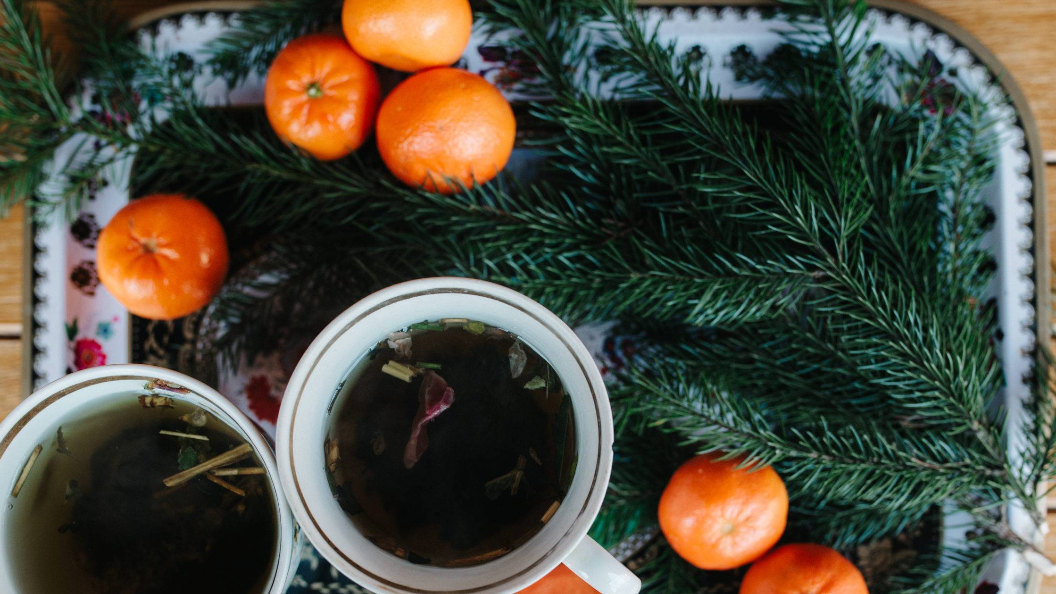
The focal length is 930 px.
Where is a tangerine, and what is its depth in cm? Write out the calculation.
Pixel: (446, 129)
Edges: (377, 132), (515, 127)
Span in the image = √((515 - 377)² + (132 - 127)²) = 138 px
Real span ≈ 5.2 cm
Depth = focal length × real span / span in the image = 930 × 5.2 / 138 = 35.0 cm
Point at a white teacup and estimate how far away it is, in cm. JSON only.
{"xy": [5, 589], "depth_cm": 29.7}
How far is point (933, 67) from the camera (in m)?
0.391
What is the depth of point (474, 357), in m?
0.315
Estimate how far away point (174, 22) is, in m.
0.397
